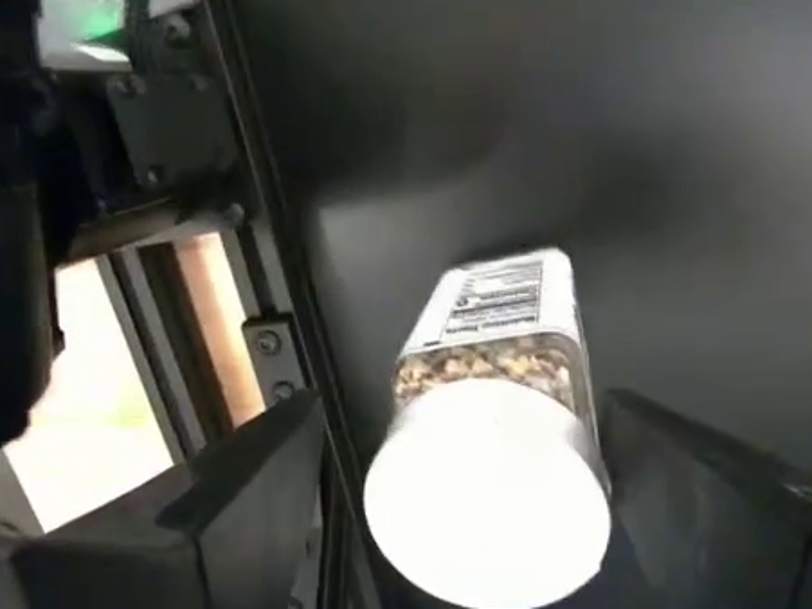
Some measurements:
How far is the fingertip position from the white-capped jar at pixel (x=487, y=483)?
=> 1.4 cm
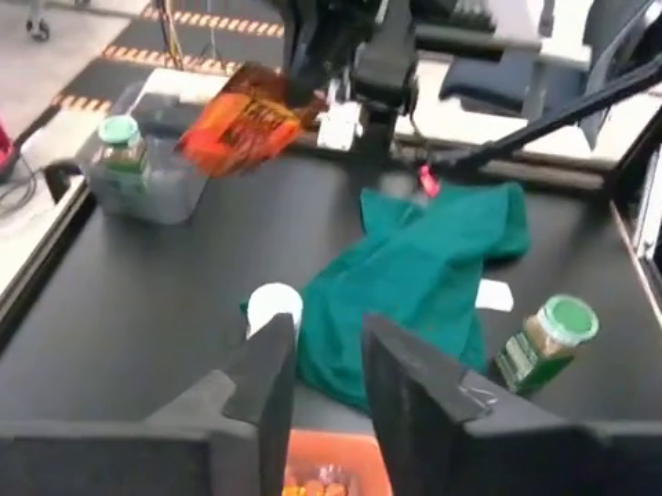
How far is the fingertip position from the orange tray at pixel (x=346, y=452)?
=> 28.4 cm
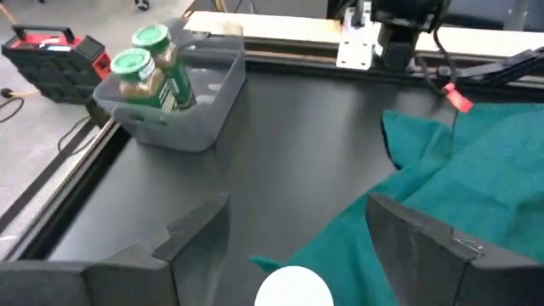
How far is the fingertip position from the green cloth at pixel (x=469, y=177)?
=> 21.4 cm
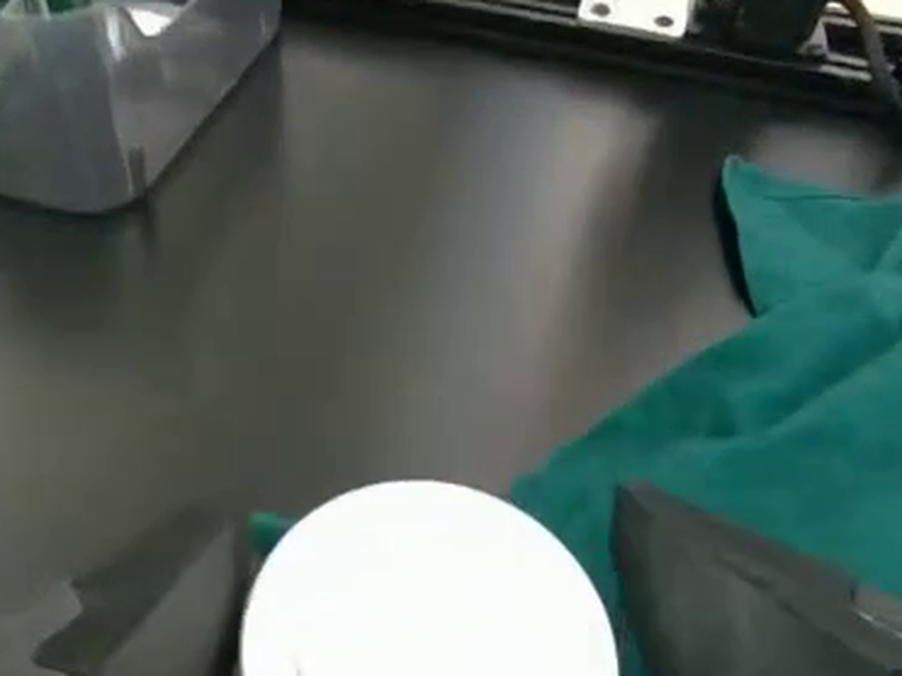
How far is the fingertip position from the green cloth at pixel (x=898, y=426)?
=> 14.1 cm
